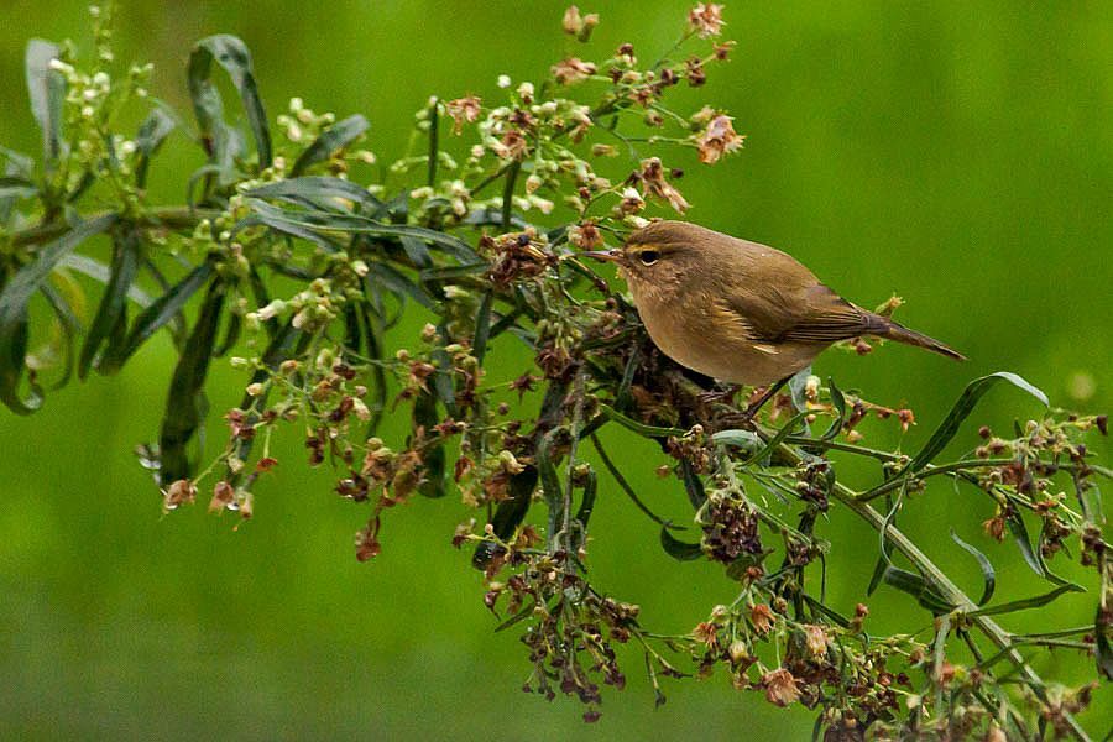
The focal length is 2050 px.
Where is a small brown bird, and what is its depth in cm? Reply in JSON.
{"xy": [738, 303], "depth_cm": 59.3}
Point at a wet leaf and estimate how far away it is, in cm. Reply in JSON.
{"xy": [188, 390], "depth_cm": 60.4}
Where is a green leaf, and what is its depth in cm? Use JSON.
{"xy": [366, 226], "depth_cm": 55.5}
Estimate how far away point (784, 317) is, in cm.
58.9
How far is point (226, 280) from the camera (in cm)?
59.8
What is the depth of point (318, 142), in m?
0.615
